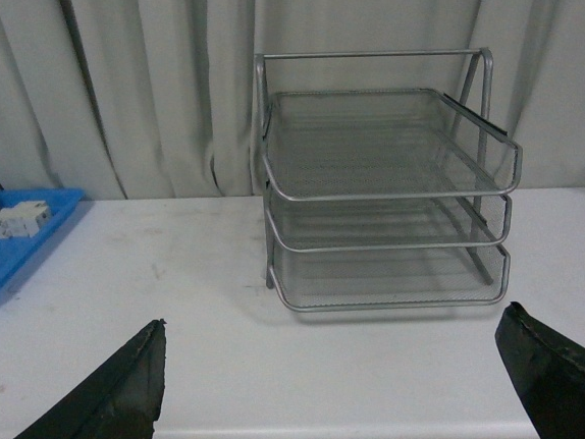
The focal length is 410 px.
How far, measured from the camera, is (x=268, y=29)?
2.004 ft

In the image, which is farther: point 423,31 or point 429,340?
point 423,31

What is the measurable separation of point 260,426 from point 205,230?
1.194 feet

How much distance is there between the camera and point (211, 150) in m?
0.711

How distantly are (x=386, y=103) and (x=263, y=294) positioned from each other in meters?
0.408

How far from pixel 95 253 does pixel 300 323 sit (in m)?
0.350

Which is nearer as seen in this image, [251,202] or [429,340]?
[429,340]

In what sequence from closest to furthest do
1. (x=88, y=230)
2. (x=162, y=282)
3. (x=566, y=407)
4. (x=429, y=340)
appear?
(x=566, y=407)
(x=429, y=340)
(x=162, y=282)
(x=88, y=230)

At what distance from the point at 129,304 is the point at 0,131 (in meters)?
0.439

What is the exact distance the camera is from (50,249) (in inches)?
24.61

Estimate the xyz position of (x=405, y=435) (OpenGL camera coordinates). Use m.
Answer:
(0.100, -0.192, -0.355)

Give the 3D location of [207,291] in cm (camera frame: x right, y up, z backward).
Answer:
(-11.2, -9.5, -52.9)

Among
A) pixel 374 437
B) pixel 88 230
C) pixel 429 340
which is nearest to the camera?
pixel 374 437

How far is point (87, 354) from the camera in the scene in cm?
43.8

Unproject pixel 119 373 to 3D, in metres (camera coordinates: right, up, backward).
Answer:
(-0.034, -0.030, -0.077)

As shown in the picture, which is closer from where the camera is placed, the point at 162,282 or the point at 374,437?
the point at 374,437

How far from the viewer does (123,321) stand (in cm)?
48.3

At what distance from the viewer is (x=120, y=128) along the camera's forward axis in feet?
2.251

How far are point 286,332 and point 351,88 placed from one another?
0.438 meters

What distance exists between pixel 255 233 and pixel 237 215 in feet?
0.235

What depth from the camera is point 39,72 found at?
2.068ft

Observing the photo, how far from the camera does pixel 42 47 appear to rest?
23.99 inches

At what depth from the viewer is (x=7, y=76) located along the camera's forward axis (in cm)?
63.6
